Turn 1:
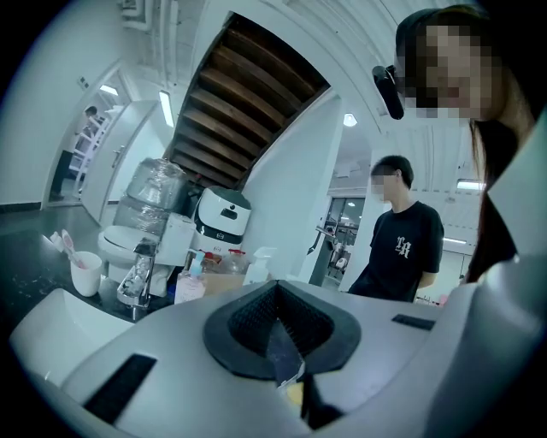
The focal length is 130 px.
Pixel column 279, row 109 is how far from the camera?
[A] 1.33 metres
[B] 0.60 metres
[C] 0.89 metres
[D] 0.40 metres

A

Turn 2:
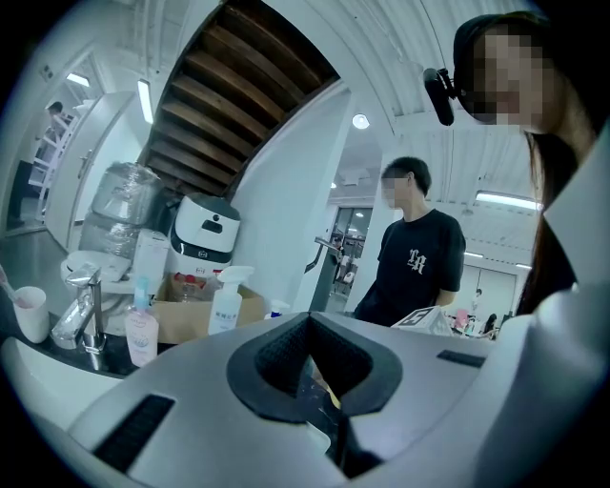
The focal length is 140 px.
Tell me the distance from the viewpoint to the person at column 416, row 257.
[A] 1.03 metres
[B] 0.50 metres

B

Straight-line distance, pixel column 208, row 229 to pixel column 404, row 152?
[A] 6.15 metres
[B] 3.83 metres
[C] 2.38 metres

C

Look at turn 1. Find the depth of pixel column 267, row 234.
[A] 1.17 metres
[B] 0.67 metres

A

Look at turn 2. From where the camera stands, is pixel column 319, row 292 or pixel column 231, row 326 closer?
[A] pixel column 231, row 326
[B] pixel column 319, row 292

A

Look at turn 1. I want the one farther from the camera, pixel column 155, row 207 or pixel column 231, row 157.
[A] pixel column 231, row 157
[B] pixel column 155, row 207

A

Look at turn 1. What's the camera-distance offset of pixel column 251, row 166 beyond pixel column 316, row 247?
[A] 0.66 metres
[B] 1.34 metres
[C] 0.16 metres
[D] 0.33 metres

A

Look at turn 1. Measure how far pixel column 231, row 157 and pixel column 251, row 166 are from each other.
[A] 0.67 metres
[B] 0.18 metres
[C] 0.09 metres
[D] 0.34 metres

D

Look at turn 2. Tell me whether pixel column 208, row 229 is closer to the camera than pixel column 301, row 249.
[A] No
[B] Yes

A

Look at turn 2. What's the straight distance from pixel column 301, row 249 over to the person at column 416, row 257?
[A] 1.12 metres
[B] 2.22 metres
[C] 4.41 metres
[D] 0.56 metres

D

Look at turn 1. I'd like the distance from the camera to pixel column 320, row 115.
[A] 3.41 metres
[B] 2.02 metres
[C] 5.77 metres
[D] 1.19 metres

D

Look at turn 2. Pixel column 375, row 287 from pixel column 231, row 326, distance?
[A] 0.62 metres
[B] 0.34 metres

A

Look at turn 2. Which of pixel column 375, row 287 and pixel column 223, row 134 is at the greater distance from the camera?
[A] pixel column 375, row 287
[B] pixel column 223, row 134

B

